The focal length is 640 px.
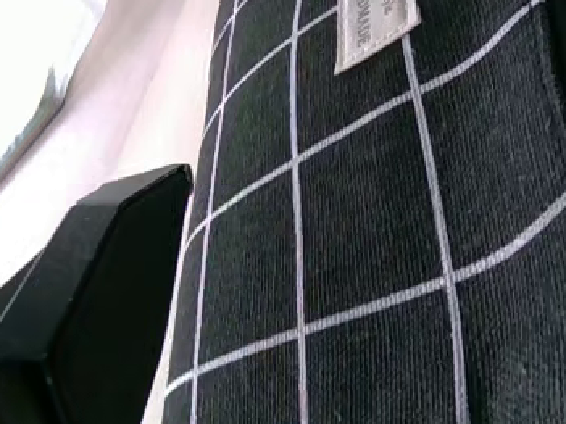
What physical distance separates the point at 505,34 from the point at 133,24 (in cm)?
24.8

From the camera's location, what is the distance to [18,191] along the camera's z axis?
354 mm

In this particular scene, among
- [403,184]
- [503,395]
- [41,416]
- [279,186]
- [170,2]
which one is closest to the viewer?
[41,416]

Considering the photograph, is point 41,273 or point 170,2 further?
point 170,2

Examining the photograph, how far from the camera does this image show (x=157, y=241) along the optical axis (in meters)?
0.09

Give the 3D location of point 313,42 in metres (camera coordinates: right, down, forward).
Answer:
(0.008, -0.043, 0.157)

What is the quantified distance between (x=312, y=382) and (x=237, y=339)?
25mm

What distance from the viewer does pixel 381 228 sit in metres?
0.12

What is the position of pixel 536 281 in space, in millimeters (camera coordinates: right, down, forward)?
(37, 10, 90)

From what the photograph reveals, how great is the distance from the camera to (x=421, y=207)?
0.11 meters

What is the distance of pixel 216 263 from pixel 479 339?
0.07 m

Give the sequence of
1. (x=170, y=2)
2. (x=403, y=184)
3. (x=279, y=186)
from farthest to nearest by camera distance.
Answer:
(x=170, y=2) → (x=279, y=186) → (x=403, y=184)

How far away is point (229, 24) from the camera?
198 millimetres

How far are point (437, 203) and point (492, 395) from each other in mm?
34

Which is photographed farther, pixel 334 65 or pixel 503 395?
pixel 334 65

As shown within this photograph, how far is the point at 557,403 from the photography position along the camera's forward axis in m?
0.08

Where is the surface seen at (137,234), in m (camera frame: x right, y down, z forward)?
(-0.018, 0.003, 0.081)

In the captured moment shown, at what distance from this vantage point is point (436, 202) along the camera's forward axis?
0.11 m

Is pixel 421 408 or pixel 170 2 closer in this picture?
pixel 421 408

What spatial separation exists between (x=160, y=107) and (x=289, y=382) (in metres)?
0.16

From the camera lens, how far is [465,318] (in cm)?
9.9

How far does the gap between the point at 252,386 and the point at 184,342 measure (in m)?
0.03

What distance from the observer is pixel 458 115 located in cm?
11.3
